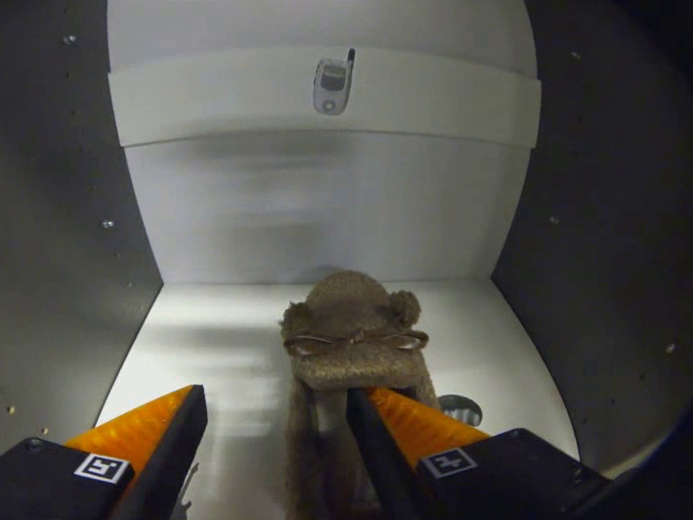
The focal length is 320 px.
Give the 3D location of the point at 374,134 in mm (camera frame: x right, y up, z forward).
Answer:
(24, 100, 211)

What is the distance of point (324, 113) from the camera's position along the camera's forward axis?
197mm

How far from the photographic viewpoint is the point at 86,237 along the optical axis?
0.16m

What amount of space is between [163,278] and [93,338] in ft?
0.40

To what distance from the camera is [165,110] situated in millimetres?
176

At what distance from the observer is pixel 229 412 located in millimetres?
167

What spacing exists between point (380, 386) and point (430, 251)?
177 millimetres

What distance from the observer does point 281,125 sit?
0.651 ft

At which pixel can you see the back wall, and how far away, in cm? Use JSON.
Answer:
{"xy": [320, 203], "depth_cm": 24.3}

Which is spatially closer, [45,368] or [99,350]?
[45,368]

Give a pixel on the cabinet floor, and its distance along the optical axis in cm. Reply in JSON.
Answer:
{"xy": [212, 332], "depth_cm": 22.7}

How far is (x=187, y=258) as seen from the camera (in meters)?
0.26

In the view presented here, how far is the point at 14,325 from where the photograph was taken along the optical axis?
8.9cm

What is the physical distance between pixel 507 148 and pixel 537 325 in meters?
0.17

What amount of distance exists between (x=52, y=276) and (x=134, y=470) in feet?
0.45

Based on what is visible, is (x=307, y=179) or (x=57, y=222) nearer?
(x=57, y=222)

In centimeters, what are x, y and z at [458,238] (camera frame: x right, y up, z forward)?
(10.3, 2.1, 28.0)

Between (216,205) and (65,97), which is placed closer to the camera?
(65,97)

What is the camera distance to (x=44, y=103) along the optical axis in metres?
0.10
